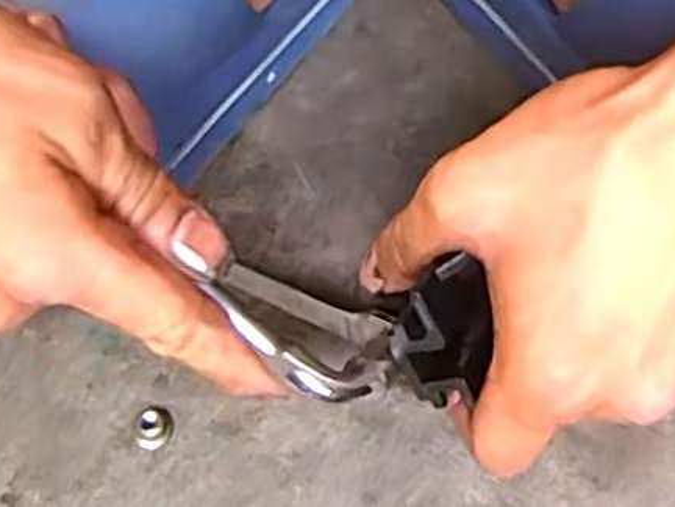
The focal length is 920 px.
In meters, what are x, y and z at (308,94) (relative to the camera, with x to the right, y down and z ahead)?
(-0.012, -0.067, 0.388)

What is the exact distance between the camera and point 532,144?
243 mm

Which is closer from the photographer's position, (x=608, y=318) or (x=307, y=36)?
(x=608, y=318)

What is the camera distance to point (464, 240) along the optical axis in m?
0.254

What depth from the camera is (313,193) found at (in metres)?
0.361

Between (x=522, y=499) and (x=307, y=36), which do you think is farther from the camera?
(x=307, y=36)

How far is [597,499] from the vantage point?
0.971 ft

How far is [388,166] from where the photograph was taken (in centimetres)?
37.1

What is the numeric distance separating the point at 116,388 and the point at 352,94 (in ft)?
0.520

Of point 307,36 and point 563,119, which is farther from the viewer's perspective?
point 307,36

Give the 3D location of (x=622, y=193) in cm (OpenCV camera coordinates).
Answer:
(7.2, -1.5, 23.4)

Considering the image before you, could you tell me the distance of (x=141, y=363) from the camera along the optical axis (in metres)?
0.321

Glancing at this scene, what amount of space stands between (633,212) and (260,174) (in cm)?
17.1

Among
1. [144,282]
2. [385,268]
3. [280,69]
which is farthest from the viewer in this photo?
[280,69]

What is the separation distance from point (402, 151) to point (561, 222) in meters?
0.146

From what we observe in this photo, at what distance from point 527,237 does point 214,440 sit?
131mm

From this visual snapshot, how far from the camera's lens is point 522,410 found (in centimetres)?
24.7

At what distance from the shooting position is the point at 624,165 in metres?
0.234

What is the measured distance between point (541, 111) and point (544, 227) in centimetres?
3.4

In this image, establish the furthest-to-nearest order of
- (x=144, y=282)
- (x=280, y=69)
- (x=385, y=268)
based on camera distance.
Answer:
(x=280, y=69), (x=385, y=268), (x=144, y=282)

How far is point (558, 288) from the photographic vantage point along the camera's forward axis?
9.35 inches

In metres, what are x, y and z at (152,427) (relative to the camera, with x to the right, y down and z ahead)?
(-0.062, 0.058, 0.302)
